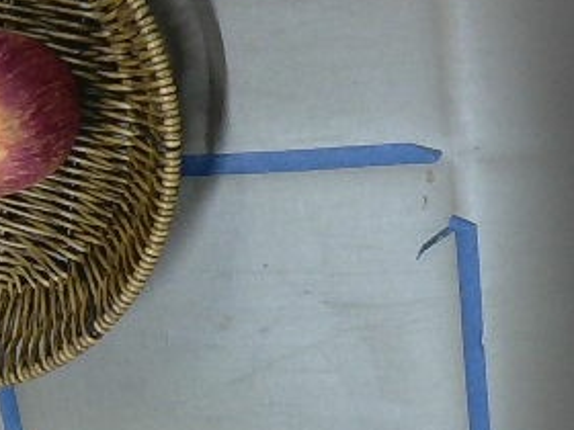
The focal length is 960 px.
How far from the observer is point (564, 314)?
42.6cm

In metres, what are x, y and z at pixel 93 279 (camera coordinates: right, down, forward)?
(-0.086, 0.029, 0.455)

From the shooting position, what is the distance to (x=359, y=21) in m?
0.409

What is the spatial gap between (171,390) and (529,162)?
209mm

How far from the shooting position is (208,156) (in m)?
0.445

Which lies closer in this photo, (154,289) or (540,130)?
(540,130)

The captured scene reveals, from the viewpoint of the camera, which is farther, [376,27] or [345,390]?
[345,390]

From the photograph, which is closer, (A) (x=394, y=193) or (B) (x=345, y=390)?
(A) (x=394, y=193)

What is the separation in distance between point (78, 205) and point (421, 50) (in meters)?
0.173

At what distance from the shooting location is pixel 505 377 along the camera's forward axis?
17.43 inches

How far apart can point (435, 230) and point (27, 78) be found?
0.182m

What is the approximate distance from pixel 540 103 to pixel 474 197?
0.169 ft

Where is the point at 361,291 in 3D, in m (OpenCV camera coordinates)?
(0.035, 0.036, 0.447)

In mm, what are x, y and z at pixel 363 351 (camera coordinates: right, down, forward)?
(36, 64, 456)

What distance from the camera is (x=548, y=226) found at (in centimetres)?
41.6

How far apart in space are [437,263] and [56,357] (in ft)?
0.570

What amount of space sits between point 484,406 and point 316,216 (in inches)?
4.74

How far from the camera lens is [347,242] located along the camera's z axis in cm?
44.1

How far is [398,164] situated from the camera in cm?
42.4

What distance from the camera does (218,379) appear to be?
480mm

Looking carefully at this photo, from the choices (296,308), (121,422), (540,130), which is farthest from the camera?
(121,422)

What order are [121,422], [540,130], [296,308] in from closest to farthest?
[540,130], [296,308], [121,422]

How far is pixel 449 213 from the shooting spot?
425 millimetres
